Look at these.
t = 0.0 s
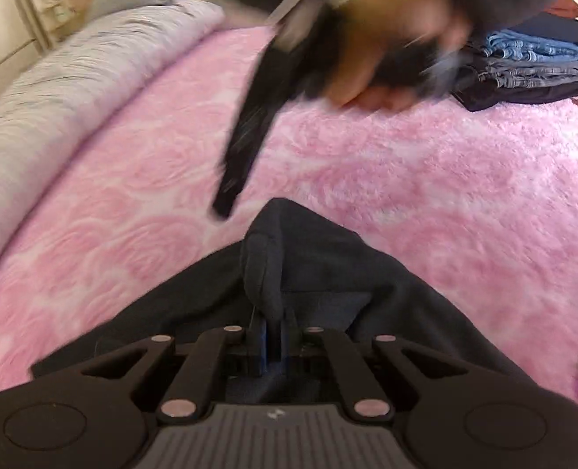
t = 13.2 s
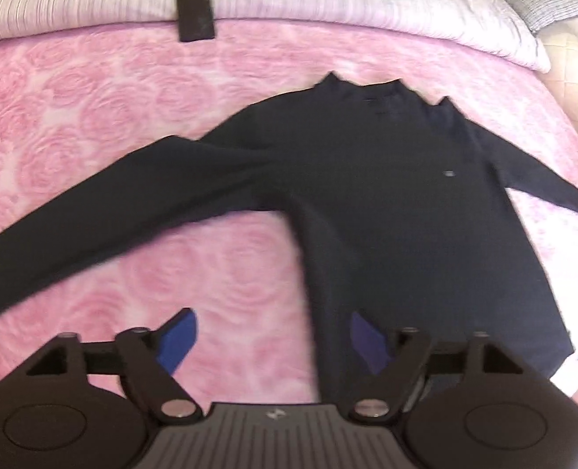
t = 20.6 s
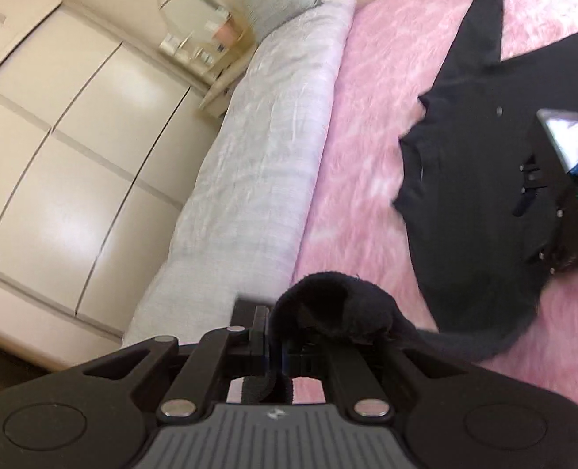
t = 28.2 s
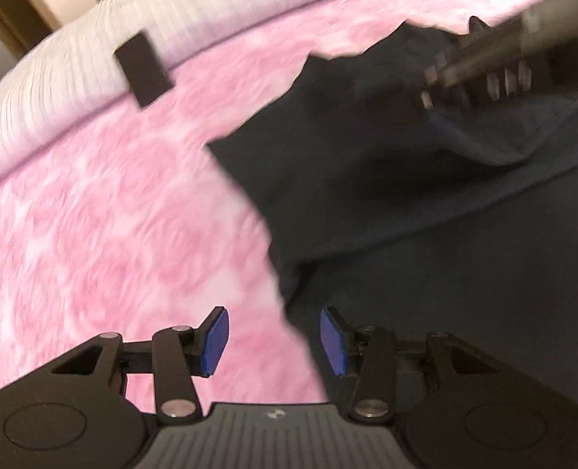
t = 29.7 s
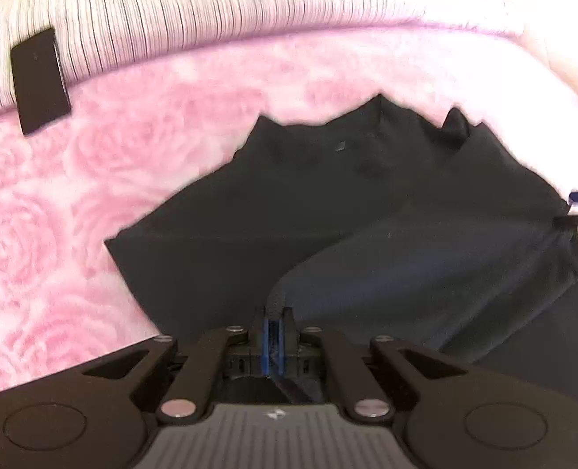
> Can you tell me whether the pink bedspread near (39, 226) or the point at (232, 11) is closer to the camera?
the pink bedspread near (39, 226)
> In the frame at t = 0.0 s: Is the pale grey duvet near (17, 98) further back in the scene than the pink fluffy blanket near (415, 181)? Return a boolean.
true
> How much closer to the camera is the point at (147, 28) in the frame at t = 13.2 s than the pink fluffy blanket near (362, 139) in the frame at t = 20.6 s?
236 mm
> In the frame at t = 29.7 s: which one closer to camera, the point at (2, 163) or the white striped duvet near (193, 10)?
the point at (2, 163)
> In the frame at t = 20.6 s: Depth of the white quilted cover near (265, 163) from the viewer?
870 mm
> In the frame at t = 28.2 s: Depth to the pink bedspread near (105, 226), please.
366 mm
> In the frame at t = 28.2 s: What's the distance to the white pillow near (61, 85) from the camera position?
491 mm
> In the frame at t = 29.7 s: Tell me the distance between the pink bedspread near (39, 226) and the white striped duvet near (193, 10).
366 mm
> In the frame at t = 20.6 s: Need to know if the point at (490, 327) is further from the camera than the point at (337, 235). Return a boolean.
false
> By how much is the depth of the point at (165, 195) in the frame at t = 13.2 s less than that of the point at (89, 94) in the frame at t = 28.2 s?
114 mm
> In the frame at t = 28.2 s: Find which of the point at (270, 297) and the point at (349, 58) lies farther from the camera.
the point at (349, 58)
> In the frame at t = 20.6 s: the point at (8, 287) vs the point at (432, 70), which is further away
the point at (8, 287)
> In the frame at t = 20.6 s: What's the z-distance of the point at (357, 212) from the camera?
688 mm
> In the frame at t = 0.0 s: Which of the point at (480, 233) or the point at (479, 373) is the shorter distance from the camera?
the point at (479, 373)
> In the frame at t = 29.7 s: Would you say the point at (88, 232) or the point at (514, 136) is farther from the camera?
the point at (514, 136)
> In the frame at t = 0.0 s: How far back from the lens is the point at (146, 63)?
613 mm
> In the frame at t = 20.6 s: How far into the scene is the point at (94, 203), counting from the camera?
1673 mm
